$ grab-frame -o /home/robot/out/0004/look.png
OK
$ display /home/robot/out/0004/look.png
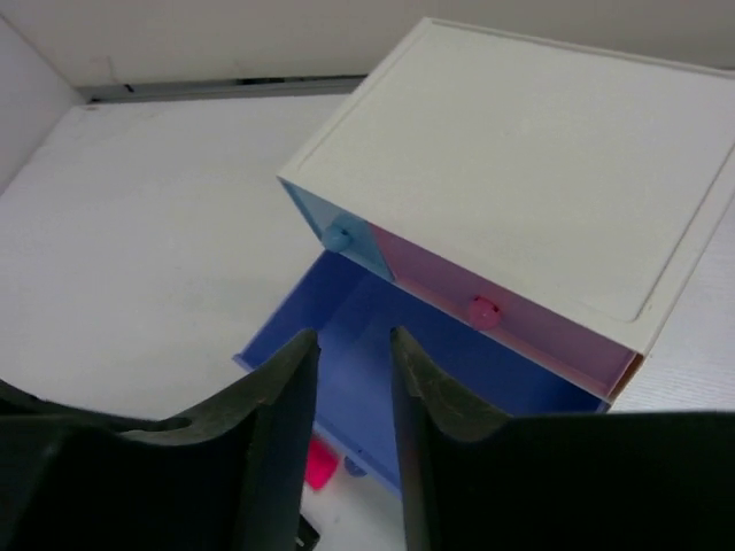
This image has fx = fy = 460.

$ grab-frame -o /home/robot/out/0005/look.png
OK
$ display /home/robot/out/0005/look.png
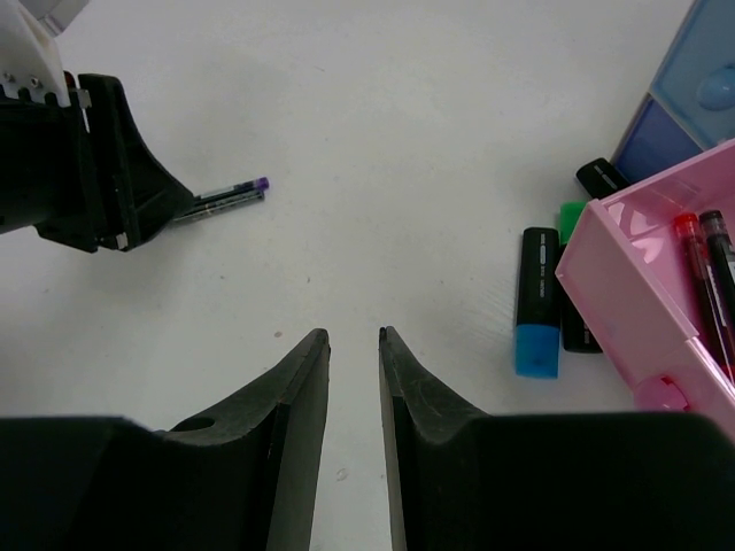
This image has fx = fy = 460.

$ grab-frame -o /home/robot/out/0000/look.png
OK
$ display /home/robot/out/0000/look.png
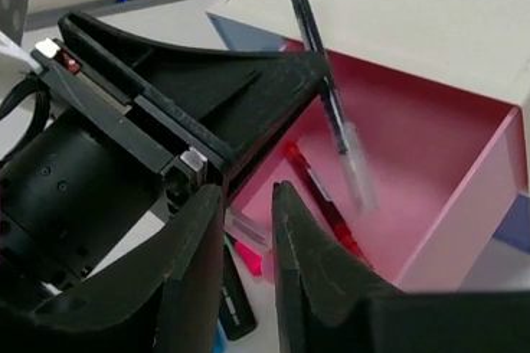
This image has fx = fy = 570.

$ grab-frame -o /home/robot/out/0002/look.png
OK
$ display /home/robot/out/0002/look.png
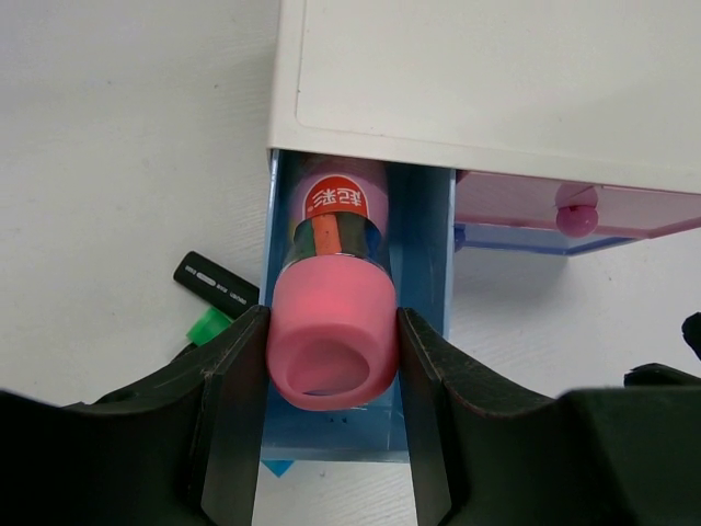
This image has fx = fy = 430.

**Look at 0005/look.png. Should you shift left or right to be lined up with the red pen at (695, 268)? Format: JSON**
{"result": "right"}

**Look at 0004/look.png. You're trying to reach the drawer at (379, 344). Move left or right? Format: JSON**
{"result": "right"}

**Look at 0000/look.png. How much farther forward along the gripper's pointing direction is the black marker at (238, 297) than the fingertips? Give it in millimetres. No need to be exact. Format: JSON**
{"result_mm": 89}

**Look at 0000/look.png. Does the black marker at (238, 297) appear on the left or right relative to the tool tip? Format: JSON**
{"result": "left"}

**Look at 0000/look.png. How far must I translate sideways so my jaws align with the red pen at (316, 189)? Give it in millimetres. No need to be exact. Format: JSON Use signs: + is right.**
{"right_mm": 36}

